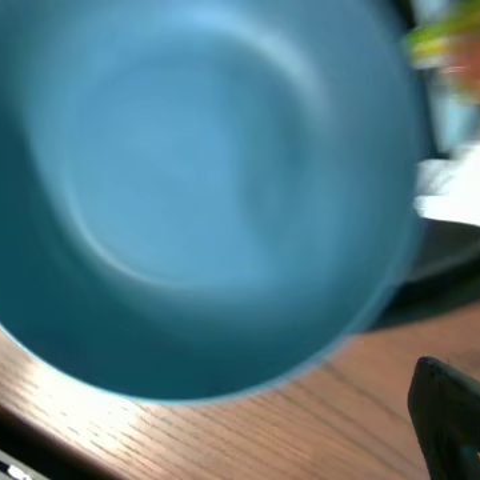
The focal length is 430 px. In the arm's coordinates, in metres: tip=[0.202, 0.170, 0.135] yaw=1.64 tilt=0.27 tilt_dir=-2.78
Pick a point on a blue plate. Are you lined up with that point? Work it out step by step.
Blue plate: pixel (180, 147)
Where the gripper would land: (211, 260)
Error right in the picture ~ -0.017 m
Error up in the picture ~ 0.059 m
Picture right, in the arm's axes = (cos(yaw), sin(yaw)) = (cos(1.64), sin(1.64)) = (-0.069, 0.998)
Picture up, in the arm's axes = (-sin(yaw), cos(yaw)) = (-0.998, -0.069)
Move = error right * picture right + error up * picture up = -0.017 * (-0.069, 0.998) + 0.059 * (-0.998, -0.069) = (-0.058, -0.021) m
New position = tip + move = (0.202, 0.170) + (-0.058, -0.021) = (0.144, 0.149) m
Length of the move = sqrt((-0.058)**2 + (-0.021)**2) = 0.062 m
Lined up (within 0.02 m)? 0.062 >= 0.02, so no
